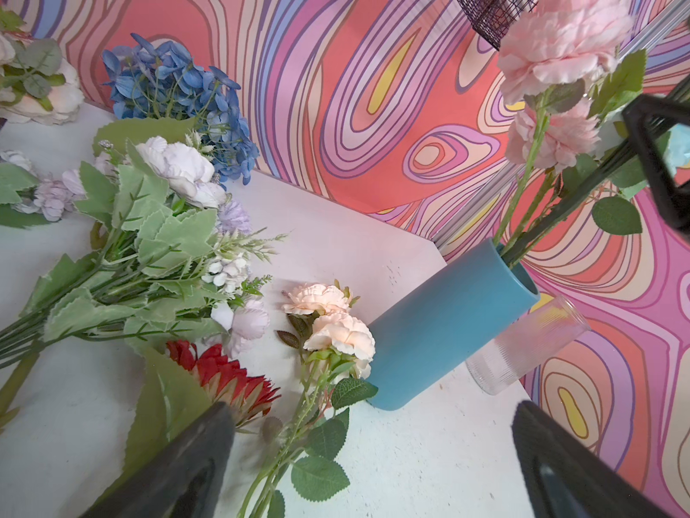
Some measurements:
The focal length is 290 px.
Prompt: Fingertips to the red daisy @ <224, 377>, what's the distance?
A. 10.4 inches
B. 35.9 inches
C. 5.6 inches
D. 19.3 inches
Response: C. 5.6 inches

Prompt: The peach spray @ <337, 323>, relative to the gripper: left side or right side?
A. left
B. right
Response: A. left

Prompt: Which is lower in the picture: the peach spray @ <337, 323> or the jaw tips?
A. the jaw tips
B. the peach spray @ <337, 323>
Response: A. the jaw tips

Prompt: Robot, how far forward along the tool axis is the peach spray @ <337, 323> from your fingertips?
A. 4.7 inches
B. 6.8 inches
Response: B. 6.8 inches

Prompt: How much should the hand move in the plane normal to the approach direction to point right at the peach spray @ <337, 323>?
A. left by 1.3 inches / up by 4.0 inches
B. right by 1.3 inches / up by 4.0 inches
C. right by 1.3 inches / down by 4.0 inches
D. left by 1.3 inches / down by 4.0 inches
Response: D. left by 1.3 inches / down by 4.0 inches

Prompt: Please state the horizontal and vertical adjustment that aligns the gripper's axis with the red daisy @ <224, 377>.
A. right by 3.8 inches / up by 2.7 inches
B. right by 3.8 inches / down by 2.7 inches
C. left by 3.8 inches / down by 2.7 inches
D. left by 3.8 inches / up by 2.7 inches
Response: C. left by 3.8 inches / down by 2.7 inches

